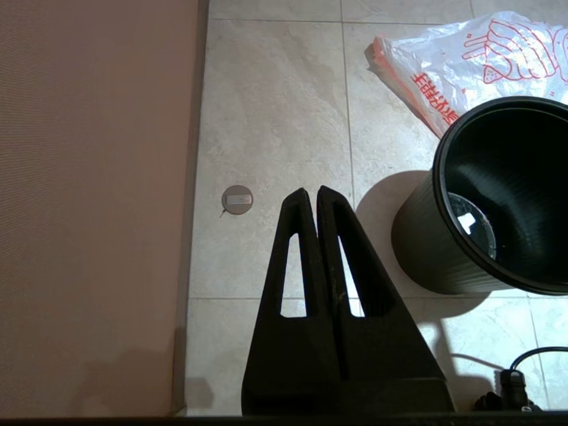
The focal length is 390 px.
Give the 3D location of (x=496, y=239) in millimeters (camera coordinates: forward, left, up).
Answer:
(718, -389, -50)

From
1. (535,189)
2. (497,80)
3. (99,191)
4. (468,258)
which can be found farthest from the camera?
(497,80)

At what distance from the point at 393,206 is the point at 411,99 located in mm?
236

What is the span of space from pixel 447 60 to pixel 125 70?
603 mm

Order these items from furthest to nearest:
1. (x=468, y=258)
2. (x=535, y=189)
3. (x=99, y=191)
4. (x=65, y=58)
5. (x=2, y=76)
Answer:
(x=535, y=189), (x=468, y=258), (x=99, y=191), (x=65, y=58), (x=2, y=76)

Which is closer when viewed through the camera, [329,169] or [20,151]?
[20,151]

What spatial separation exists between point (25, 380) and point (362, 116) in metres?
0.72

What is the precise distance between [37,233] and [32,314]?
0.06m

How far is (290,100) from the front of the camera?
0.81m

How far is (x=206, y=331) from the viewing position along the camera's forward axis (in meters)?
0.67

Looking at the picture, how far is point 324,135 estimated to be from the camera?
2.606 feet

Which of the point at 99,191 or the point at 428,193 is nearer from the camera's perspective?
the point at 99,191

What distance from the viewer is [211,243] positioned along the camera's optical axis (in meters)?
0.71

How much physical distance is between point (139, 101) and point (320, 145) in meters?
0.41

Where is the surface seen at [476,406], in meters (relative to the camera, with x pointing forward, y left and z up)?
(0.639, -0.318, -0.320)

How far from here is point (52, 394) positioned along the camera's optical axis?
0.28 meters

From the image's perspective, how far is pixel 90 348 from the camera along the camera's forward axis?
33.5cm

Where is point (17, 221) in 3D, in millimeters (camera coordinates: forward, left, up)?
(242, 169, -5)

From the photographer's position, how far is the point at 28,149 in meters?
0.26

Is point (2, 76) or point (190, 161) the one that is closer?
point (2, 76)

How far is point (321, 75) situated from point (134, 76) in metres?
0.48

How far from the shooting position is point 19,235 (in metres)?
0.24

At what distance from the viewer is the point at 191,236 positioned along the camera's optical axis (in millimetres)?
711
